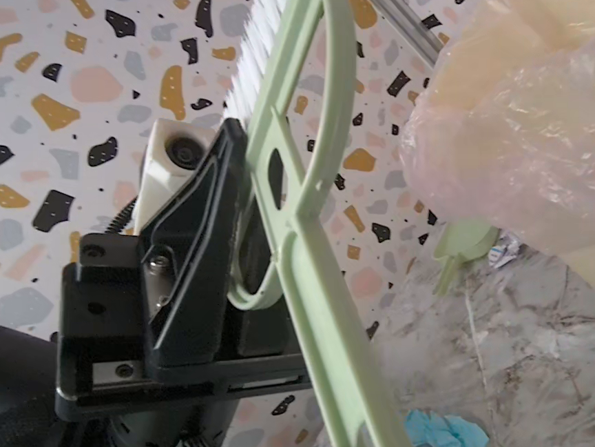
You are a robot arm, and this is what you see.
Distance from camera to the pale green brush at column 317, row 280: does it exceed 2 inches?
Yes

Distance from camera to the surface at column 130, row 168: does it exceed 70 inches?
No

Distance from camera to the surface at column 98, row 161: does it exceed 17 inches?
Yes

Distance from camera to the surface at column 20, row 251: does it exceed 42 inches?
No

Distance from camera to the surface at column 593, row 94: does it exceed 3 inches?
Yes

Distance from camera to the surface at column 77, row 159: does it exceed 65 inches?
No

